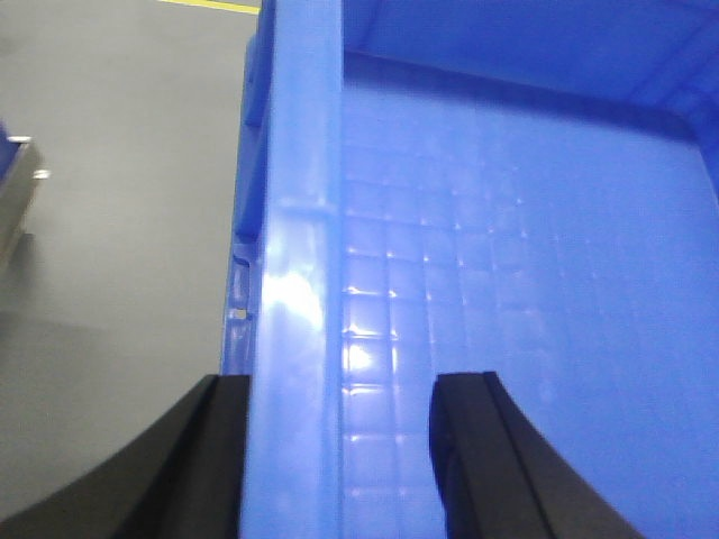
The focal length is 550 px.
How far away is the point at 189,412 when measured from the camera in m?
0.09

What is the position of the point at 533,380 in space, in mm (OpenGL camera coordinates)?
(94, -67, -280)

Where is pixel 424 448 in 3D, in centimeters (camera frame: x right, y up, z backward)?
(5.0, -13.0, -35.8)

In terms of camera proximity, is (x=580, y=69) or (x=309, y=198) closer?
(x=309, y=198)

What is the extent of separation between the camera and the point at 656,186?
1.161 ft

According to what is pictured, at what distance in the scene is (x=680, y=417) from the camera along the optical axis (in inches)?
11.57

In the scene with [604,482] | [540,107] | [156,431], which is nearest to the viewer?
[156,431]

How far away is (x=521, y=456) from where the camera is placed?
0.08 metres

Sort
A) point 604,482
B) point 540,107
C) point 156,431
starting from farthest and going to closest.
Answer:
point 540,107, point 604,482, point 156,431

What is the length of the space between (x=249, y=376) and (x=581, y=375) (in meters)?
0.23

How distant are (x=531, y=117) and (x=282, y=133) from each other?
0.29 meters

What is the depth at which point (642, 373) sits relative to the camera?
298 millimetres

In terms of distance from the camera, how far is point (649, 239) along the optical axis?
0.34 metres

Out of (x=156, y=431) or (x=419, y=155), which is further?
(x=419, y=155)

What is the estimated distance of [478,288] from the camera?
296mm

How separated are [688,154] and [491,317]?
197 mm

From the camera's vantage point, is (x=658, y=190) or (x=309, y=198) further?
(x=658, y=190)

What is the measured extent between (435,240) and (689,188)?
0.18 meters

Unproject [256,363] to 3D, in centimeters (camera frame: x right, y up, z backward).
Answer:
(-1.7, -2.2, -10.5)

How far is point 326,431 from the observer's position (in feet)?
0.34

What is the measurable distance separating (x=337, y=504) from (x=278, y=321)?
33 mm

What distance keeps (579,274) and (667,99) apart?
148 mm

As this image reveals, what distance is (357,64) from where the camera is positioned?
329 millimetres
